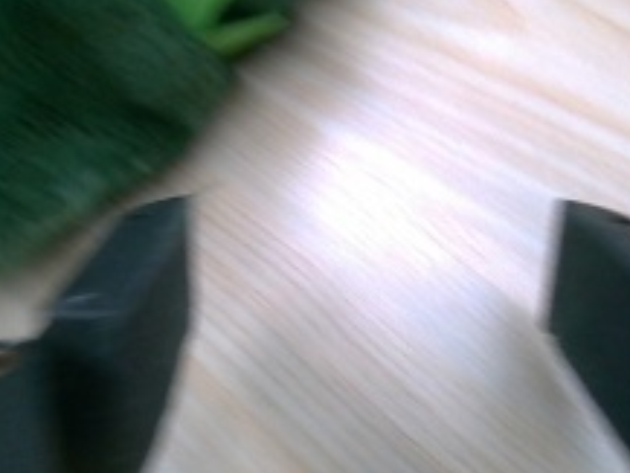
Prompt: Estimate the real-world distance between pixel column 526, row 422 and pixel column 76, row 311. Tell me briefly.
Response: About 0.080 meters apart.

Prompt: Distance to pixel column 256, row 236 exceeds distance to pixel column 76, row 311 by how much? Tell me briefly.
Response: 0.064 meters.

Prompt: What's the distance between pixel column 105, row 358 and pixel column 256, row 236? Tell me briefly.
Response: About 0.067 meters apart.

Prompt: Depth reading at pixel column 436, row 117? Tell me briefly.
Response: It's roughly 0.138 meters from the lens.

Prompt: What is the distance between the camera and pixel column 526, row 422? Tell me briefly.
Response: Estimated at 0.111 meters.

